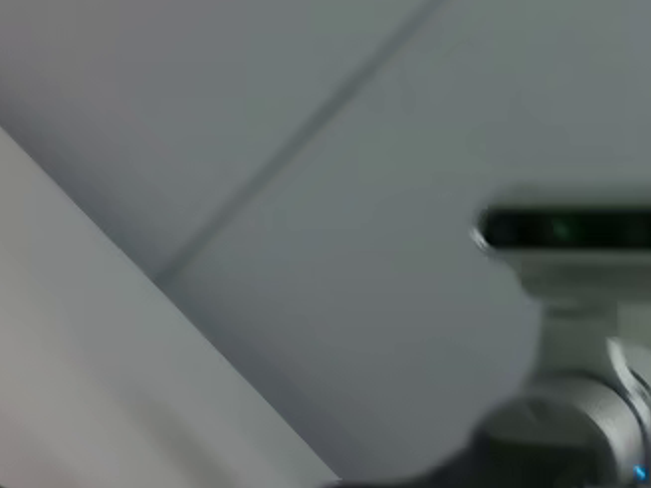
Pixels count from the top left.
depth separation the spot at pixel column 68, row 267 to the spot at pixel column 168, row 16 - 164 mm
range the spot at pixel column 168, row 16 to the spot at pixel column 429, row 54 - 199 mm
camera depth of the spot at pixel column 32, row 263 - 701 mm
depth of the spot at pixel column 498, row 164 - 872 mm
depth to the spot at pixel column 417, row 208 - 881 mm
the spot at pixel column 110, row 88 camera range - 917 mm
range to the spot at pixel column 429, row 54 - 880 mm
